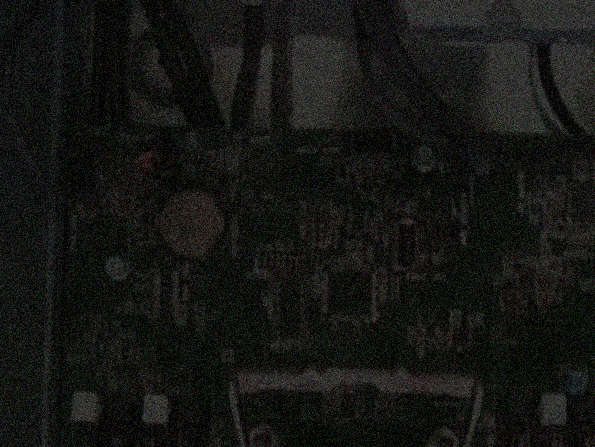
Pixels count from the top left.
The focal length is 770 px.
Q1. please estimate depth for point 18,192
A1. 8.4 inches.

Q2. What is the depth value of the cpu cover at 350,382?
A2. 9.2 inches.

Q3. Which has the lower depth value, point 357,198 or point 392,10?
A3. Point 392,10.

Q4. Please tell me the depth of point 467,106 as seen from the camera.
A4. 9.8 inches.

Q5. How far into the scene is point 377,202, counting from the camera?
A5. 9.3 inches.

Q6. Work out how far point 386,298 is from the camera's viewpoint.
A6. 9.3 inches.

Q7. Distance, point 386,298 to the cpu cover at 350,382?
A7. 1.1 inches.

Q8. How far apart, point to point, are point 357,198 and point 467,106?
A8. 2.0 inches.

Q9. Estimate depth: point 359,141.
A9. 9.2 inches.

